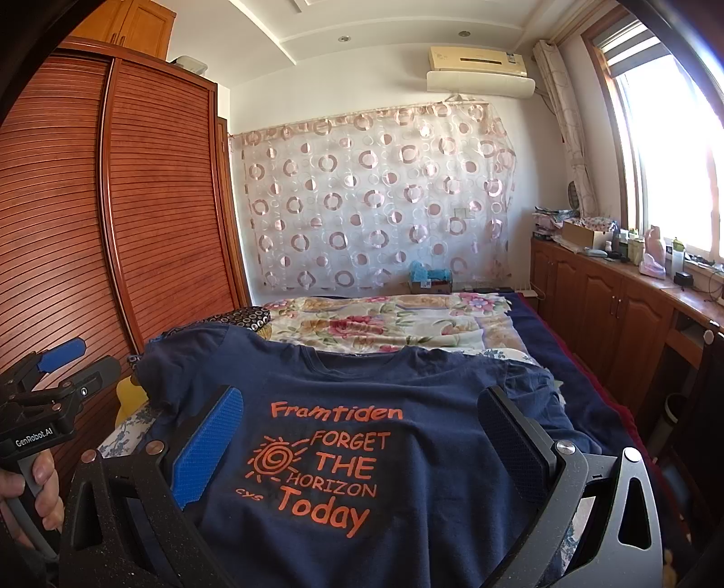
Operator: Would the bed seen at [583, 379] be farther from the viewpoint than pixel [374, 445]?
a. Yes
b. No
Robot: a
Operator: Would the navy T-shirt seen at [407, 416] be farther from the viewpoint than pixel [224, 305]?
a. No
b. Yes
Robot: a
Operator: Would pixel [314, 192] be farther from the viewpoint than pixel [503, 482]?
a. No
b. Yes
Robot: b
Operator: Would pixel [350, 325] be farther from the viewpoint than pixel [463, 220]?
a. No
b. Yes
Robot: a
Operator: Depth to pixel [352, 114], please.
a. 1.80 metres
b. 0.90 metres
Robot: a
Operator: Please determine how far apart the navy T-shirt seen at [407, 416] and the bed seen at [583, 379] are.
a. 1.09 metres
b. 0.75 metres
c. 0.36 metres
d. 0.52 metres
Robot: b
Operator: How long would a straight line from pixel [463, 220] to pixel [374, 445] be?
a. 2.87 metres
b. 4.14 metres
c. 1.99 metres
d. 1.38 metres
Robot: c
